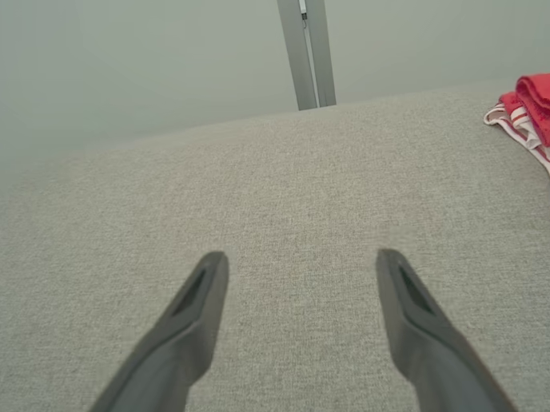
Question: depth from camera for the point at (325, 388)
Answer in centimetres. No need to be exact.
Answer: Approx. 19 centimetres

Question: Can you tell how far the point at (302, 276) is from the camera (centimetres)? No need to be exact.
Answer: Approx. 24 centimetres

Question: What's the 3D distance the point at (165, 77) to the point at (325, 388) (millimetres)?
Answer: Approx. 715 millimetres

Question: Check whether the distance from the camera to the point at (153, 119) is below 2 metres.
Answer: Yes

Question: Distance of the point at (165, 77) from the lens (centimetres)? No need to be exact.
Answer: Approx. 77 centimetres

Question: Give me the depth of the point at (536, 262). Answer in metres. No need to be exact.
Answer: Approx. 0.21 metres

